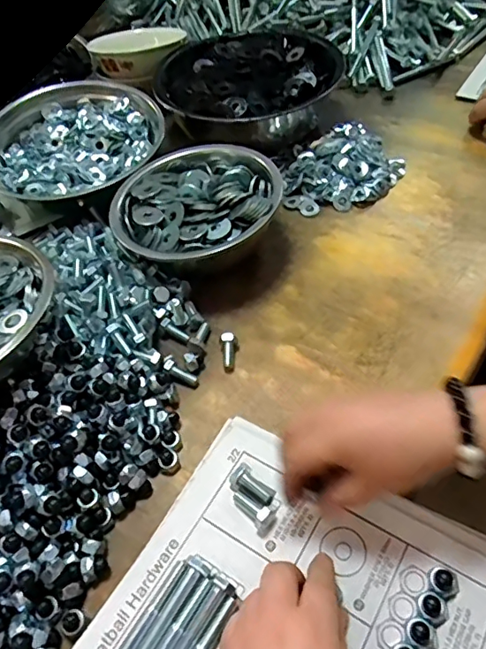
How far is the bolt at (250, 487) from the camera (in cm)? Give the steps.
Opposite edges: (233, 472), (269, 505)
True size ≈ 3.5 cm
Size in the image = √((269 − 233)² + (505 − 472)²) = 49 px
Focal length ≈ 510 px
Distance = focal length × true size / size in the image = 510 × 3.5 / 49 = 36.4 cm
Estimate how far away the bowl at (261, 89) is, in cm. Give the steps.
Opposite edges: (153, 82), (339, 82)
True size ≈ 24.7 cm
Size in the image = 339 − 153 = 186 px
Distance = focal length × true size / size in the image = 510 × 24.7 / 186 = 67.7 cm
